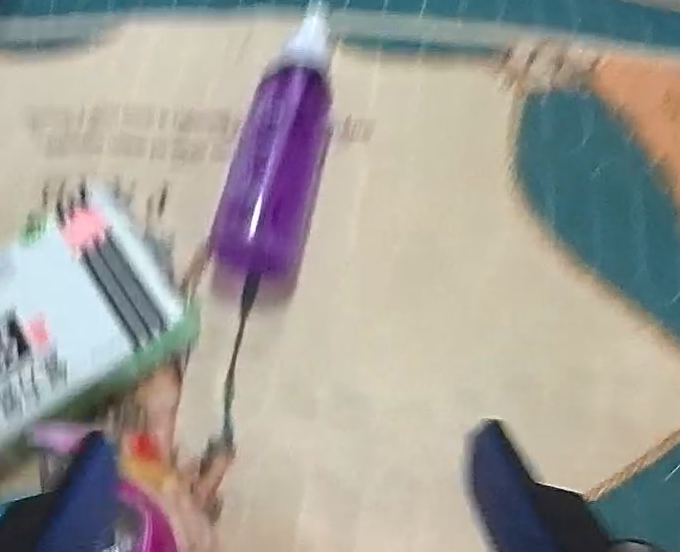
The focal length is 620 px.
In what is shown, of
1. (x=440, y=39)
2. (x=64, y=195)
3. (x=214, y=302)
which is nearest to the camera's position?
(x=214, y=302)

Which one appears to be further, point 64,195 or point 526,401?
point 64,195

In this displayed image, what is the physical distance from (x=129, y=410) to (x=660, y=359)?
193 millimetres

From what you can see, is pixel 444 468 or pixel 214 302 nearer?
pixel 444 468

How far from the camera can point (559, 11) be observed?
0.276 meters

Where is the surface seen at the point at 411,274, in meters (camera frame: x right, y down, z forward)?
(0.026, 0.000, 0.226)

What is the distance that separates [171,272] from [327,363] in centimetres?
7.0

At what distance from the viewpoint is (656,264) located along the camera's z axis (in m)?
0.220

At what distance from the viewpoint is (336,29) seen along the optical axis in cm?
27.8

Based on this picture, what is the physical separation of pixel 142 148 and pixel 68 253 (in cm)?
6.7

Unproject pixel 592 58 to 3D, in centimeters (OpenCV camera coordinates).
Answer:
(12.1, -10.3, 26.3)

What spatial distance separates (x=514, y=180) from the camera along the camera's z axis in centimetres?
24.1

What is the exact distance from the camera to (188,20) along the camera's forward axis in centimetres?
28.8

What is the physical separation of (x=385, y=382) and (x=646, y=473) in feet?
0.323

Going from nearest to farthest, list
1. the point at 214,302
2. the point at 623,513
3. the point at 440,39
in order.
the point at 623,513
the point at 214,302
the point at 440,39

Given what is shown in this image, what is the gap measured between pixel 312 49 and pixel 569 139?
115 mm

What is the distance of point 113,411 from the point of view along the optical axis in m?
0.206

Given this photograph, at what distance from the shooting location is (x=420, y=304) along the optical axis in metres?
0.220

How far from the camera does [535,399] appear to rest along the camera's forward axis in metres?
0.202

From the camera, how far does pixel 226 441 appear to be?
0.661 ft

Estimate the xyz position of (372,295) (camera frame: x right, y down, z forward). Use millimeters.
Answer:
(12, 7, 223)

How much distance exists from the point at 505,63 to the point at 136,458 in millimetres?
225

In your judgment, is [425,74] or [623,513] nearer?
[623,513]
